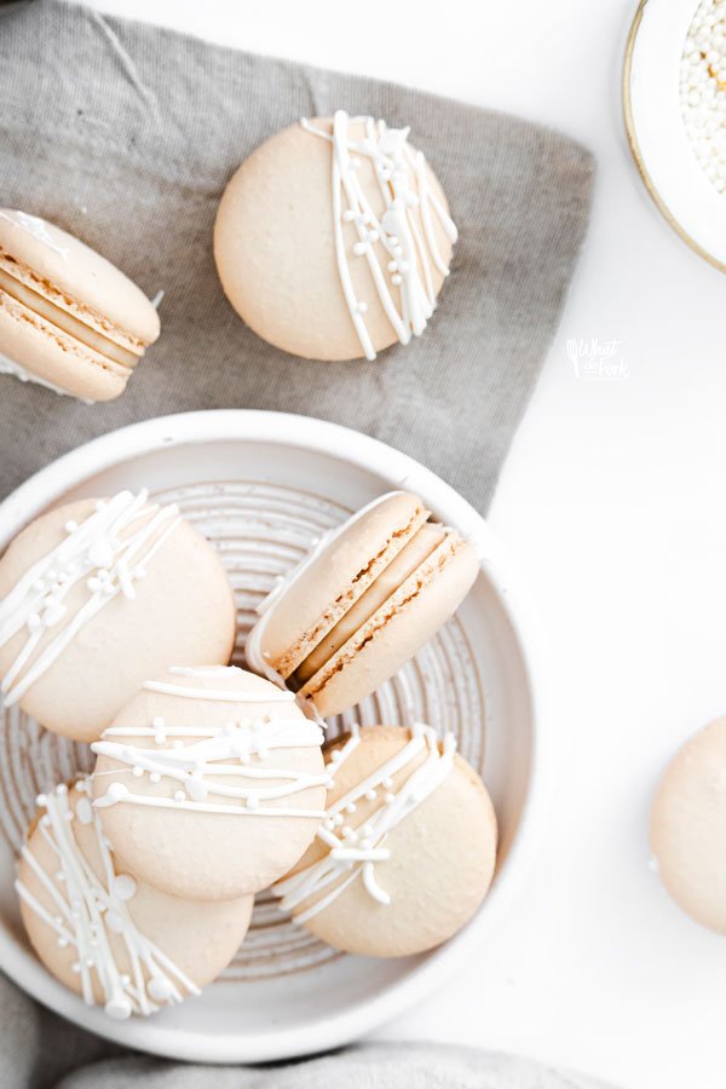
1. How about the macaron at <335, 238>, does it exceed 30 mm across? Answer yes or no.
yes
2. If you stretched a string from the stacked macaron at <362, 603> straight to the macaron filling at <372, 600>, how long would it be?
About 2 mm apart.
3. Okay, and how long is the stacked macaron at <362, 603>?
About 41 mm, I think.
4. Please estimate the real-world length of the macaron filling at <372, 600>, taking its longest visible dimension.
I make the macaron filling at <372, 600> about 39 mm.
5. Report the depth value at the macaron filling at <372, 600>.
That's 297 mm.
